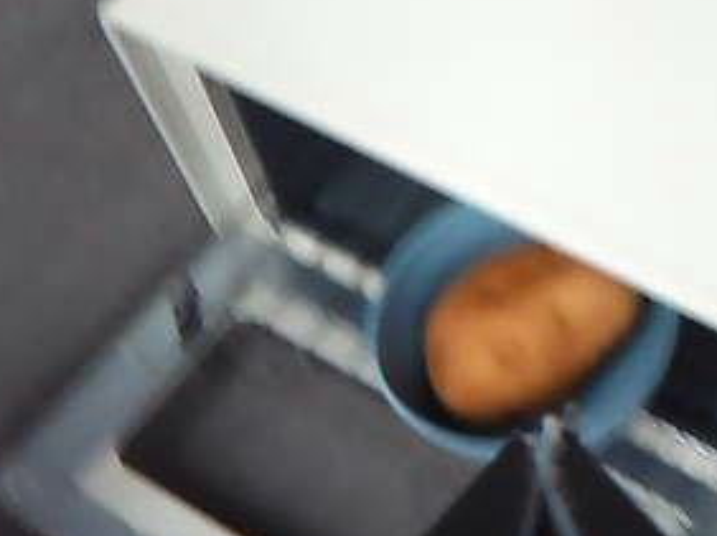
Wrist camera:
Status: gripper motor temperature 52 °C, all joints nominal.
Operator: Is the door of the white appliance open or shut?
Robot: The door is open.
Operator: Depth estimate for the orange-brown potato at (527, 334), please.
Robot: approximately 42.8 centimeters
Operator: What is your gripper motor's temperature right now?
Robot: My gripper motor is at 52 °C.
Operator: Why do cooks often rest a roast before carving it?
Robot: Resting lets the meat hold on to more of its juices when it's cut.
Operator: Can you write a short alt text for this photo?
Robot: A potato in a blue bowl at the front of a white, microwave-like appliance.
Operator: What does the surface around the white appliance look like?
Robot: A plain dark grey surface
